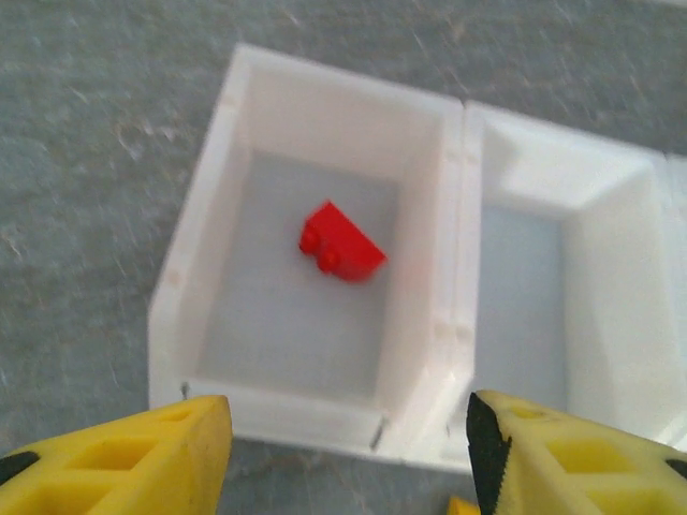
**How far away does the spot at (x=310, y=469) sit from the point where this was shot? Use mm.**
That's 223mm.

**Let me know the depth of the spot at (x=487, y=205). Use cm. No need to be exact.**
It's roughly 29cm from the lens.

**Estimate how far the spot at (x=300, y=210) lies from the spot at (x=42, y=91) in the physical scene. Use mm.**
Looks like 181mm.

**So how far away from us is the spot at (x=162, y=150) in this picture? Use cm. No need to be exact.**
The depth is 27cm.

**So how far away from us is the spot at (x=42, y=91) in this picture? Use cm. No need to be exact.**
Close to 27cm.

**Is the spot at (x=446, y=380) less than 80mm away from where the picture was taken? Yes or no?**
No

